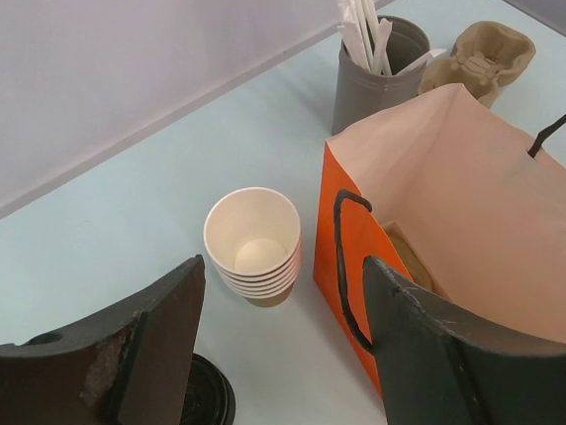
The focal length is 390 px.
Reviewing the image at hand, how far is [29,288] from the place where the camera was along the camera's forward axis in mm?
492

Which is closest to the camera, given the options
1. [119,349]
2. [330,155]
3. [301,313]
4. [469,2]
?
[119,349]

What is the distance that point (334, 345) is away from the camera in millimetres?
441

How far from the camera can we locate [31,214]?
0.546 metres

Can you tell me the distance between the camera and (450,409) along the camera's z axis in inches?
2.75

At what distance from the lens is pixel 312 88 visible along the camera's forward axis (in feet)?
2.083

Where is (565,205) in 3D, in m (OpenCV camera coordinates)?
(0.182, -0.004, 0.245)

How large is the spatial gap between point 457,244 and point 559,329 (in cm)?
10.8

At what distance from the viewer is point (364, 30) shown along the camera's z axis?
0.473m

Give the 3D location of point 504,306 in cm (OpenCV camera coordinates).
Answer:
(19.7, 8.4, 33.7)

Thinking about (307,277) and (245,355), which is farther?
(307,277)

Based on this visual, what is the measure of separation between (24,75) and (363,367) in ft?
1.718

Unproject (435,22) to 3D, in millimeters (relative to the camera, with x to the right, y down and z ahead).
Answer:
(277, -344, 700)

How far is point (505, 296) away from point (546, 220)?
9.8 cm

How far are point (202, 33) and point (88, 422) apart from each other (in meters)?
0.594

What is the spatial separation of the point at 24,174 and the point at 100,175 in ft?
0.337

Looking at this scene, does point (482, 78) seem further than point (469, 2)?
No

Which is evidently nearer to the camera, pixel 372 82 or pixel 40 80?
pixel 372 82

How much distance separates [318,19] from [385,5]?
0.482ft

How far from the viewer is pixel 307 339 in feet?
1.461

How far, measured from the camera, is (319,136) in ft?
1.926

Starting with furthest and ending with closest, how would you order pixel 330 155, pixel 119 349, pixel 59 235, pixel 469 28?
pixel 469 28 → pixel 59 235 → pixel 330 155 → pixel 119 349

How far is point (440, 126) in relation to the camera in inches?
12.08
